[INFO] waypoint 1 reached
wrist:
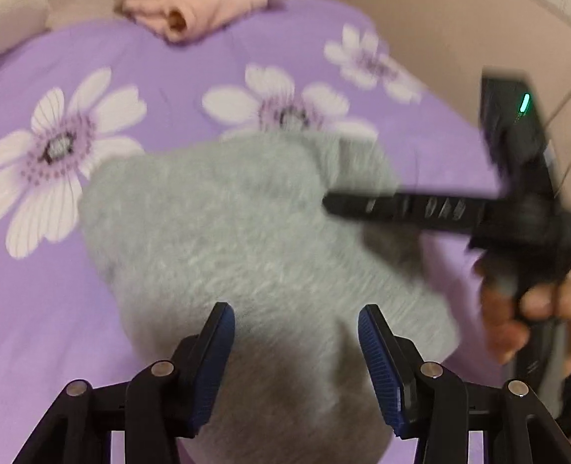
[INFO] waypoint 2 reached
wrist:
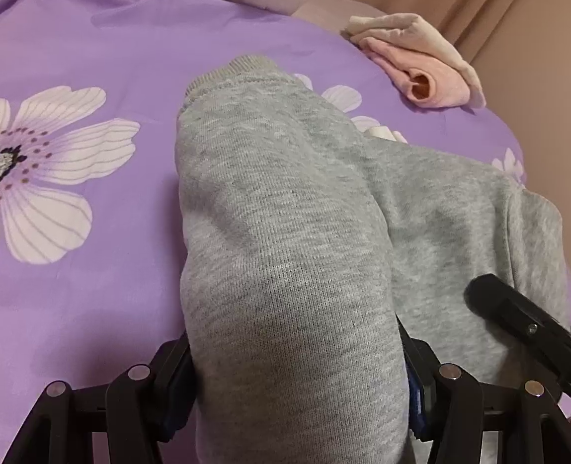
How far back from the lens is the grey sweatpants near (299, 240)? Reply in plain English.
8.2 centimetres, roughly.
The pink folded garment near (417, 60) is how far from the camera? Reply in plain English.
About 44.1 centimetres from the camera.
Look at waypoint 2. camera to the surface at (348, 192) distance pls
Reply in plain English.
That's 10.8 centimetres.
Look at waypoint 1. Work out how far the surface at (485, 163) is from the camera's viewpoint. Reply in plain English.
43.2 centimetres, roughly.
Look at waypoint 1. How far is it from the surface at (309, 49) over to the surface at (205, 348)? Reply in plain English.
Roughly 55.7 centimetres.
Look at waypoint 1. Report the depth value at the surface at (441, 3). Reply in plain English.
Roughly 70.6 centimetres from the viewpoint.
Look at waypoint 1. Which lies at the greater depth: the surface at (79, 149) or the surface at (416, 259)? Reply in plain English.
The surface at (79, 149) is further.
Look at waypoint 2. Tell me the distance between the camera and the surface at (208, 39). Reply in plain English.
Looks like 35.6 centimetres.
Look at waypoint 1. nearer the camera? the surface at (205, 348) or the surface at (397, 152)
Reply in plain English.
The surface at (205, 348), I think.
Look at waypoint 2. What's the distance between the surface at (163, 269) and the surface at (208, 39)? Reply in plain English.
About 34.2 centimetres, straight-line.
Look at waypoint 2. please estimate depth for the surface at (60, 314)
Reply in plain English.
It's about 13.2 centimetres away.
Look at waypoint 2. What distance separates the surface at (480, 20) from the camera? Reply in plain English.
I'd estimate 98.8 centimetres.
